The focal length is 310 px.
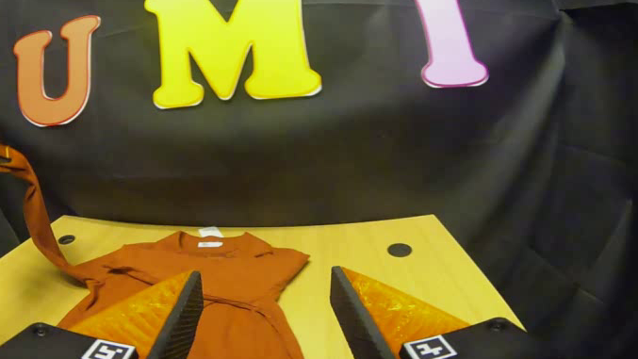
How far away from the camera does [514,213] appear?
76.7 cm

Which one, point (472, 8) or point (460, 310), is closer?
point (460, 310)

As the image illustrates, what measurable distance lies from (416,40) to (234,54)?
1.294 ft

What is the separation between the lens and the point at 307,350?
36.9 cm

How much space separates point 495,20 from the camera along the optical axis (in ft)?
1.82

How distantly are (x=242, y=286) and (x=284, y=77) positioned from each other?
18.10 inches

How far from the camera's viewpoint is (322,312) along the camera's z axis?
0.45m

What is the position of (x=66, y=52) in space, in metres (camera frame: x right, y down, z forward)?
(-0.612, -0.344, 0.481)

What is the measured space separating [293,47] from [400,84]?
0.24 m

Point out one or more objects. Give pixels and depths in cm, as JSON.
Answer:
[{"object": "rust-orange dress", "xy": [226, 346], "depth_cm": 35.0}, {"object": "wooden counter", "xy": [416, 269], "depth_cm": 55.1}]

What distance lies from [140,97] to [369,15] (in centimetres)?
54.6

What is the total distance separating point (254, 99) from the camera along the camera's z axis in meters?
0.58

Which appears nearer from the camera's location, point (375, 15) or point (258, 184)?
point (375, 15)

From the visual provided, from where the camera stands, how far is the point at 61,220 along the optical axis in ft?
2.23

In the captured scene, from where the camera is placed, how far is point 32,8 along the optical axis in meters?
0.41

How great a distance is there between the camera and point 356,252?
628 mm

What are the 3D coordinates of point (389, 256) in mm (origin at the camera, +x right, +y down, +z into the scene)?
(152, 185, 606)

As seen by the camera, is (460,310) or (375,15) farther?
(375,15)
